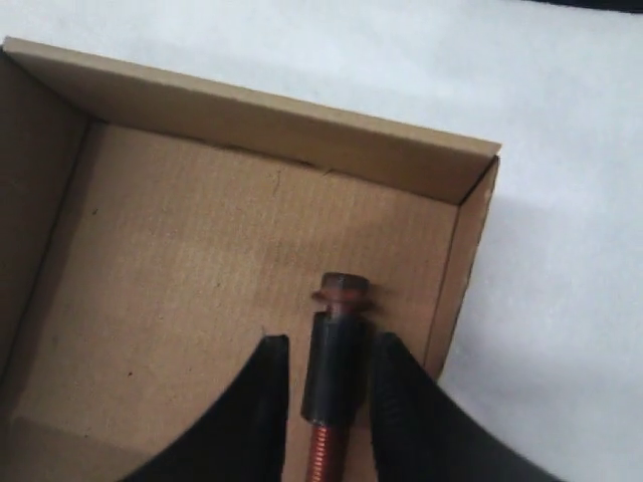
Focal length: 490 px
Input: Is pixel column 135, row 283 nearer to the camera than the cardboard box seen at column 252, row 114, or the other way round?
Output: cardboard box seen at column 252, row 114
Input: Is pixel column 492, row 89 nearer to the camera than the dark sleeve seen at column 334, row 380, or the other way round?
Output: dark sleeve seen at column 334, row 380
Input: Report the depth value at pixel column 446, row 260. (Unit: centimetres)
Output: 18.4
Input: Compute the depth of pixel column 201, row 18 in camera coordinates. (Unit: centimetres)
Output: 21.3
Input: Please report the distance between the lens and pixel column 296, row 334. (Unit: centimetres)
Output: 18.4
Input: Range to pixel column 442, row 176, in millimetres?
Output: 157
